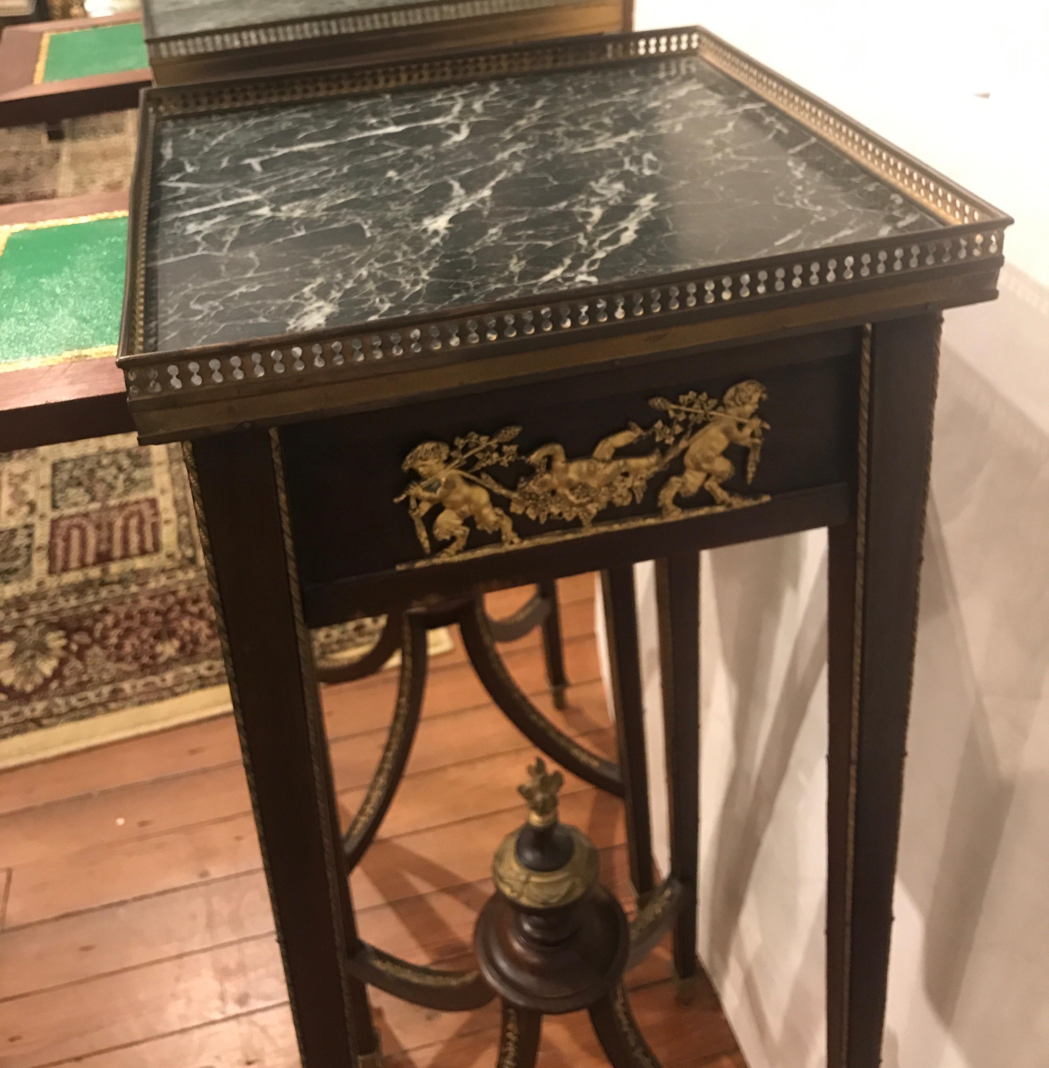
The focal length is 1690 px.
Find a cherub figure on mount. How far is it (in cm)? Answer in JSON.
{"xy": [711, 443], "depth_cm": 86.6}
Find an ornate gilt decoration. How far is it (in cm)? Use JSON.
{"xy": [587, 474], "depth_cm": 85.8}
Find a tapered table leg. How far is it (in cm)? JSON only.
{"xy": [682, 738], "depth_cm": 135.5}
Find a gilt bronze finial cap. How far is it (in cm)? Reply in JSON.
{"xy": [545, 850], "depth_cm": 107.8}
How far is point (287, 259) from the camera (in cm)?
88.2
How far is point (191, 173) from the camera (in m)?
1.003
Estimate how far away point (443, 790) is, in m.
1.769
